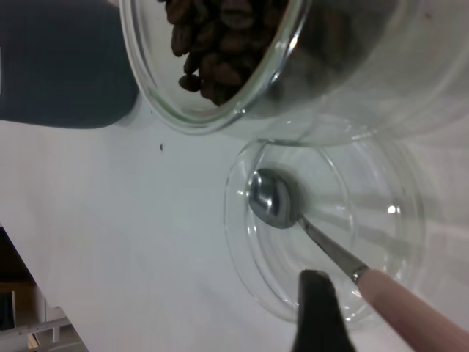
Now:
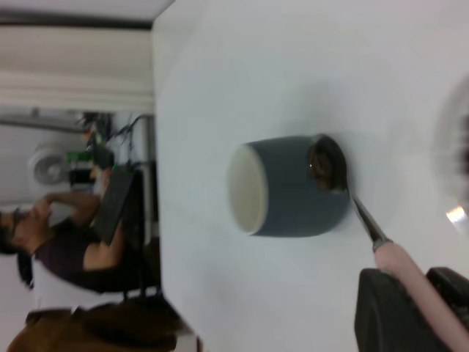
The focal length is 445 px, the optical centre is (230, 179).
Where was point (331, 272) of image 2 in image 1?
[124, 175]
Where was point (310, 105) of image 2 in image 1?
out of view
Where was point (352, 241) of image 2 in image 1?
[140, 137]
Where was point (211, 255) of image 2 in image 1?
[31, 167]
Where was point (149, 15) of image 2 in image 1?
out of view
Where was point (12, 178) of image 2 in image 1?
out of view
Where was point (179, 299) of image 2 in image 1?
[9, 220]
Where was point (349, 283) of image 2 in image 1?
[137, 186]
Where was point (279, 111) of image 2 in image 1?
out of view
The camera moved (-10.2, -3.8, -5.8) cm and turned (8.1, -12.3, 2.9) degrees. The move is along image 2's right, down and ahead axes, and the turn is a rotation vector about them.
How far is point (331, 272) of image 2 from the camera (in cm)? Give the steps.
Same point in image 1: (124, 175)
Lens distortion: small
Corrected for the turn = (124, 175) rotated by (-8.1, 12.3, -2.9) degrees = (223, 241)
Parallax in x = 223 - 331 = -108 px
Pixels from centre = 223 - 230 = -7 px
Depth = (focal length * move right - pixels from centre * move ahead) / parallax = (445 * (-10.2) - (-7) * (-5.8)) / (-108) = (-4539 - 40.6) / (-108) = -4579.6 / (-108) = 42.4 cm
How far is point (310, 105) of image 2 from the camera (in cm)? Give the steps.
Same point in image 1: out of view, so can't triangulate
Depth ~ 43.7 cm
